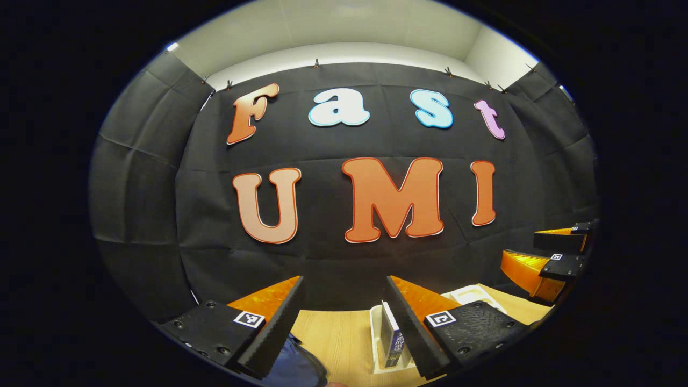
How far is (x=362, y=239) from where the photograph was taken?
57.3cm

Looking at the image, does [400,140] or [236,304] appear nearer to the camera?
[236,304]

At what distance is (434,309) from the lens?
0.237 feet

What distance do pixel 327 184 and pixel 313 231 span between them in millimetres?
195

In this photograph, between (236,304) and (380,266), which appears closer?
(236,304)

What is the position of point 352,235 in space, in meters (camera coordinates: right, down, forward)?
(0.034, 0.145, 0.574)

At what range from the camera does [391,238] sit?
57.7 centimetres

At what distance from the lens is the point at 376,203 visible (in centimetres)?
56.9

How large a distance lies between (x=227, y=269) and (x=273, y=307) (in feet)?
2.515

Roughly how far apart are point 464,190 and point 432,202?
0.542 feet

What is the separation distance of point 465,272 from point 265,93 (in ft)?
4.438

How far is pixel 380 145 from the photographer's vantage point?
592 millimetres

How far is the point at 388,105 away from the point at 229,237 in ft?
3.076

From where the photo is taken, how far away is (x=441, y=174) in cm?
56.0

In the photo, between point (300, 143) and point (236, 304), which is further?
point (300, 143)

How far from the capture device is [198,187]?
55.9 cm

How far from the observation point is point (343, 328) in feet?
1.607

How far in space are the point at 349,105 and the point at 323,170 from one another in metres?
0.333

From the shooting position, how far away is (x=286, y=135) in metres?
0.621

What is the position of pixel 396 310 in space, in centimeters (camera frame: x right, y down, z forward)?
(3.9, 9.3, 9.4)

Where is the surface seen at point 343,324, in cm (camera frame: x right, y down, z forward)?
(0.1, 58.0, 51.1)
